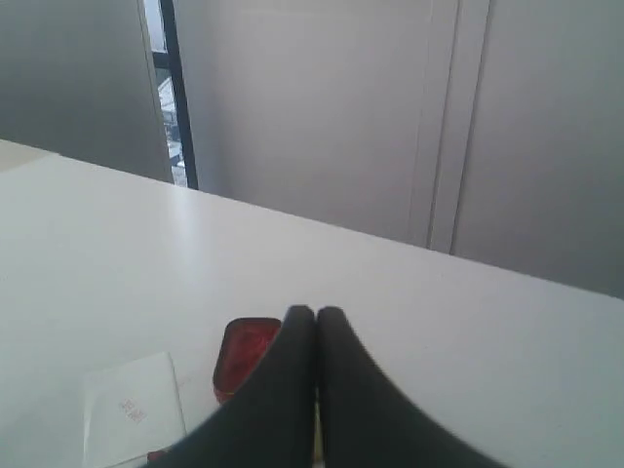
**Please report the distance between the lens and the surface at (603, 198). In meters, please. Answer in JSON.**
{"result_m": 1.015}

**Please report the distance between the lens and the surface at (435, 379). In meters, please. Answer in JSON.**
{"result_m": 0.599}

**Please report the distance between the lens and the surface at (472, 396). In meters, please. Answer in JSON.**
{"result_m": 0.576}

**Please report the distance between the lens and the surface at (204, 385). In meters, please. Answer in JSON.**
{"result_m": 0.597}

